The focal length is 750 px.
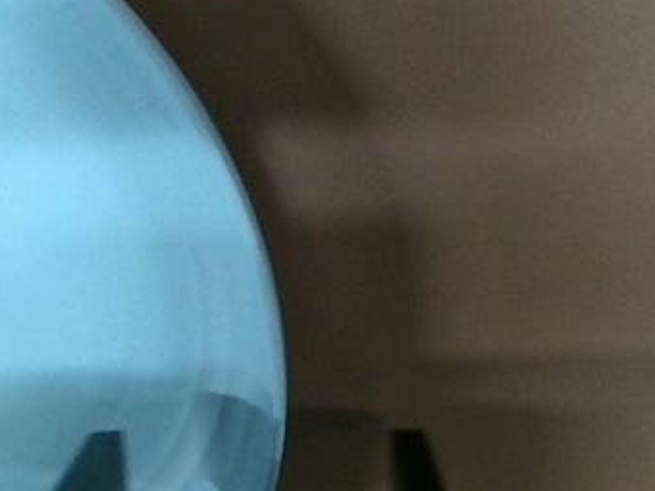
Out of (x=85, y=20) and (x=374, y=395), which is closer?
(x=85, y=20)

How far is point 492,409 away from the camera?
0.156 meters

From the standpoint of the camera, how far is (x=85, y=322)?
166mm

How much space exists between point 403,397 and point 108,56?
0.300 feet

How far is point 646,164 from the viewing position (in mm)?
130

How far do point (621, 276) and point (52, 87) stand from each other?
0.116 m

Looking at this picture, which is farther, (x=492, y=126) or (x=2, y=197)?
(x=2, y=197)

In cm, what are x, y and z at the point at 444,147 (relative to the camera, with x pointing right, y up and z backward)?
(2.1, 1.8, -13.7)

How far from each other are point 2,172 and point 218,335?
0.190 feet

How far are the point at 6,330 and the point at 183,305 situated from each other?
0.046 metres

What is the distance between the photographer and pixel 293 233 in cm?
15.0

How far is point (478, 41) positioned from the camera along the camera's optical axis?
128 mm

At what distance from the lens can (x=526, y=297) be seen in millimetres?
145

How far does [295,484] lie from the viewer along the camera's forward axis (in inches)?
6.86

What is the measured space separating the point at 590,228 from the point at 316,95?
56 millimetres

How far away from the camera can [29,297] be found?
16.7 centimetres

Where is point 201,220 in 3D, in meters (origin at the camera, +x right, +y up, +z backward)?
(-0.025, 0.005, -0.150)

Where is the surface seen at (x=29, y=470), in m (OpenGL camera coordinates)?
(-0.074, -0.055, -0.186)

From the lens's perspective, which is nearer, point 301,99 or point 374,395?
point 301,99

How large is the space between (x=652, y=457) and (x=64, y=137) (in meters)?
0.134

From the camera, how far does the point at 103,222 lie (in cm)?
15.6
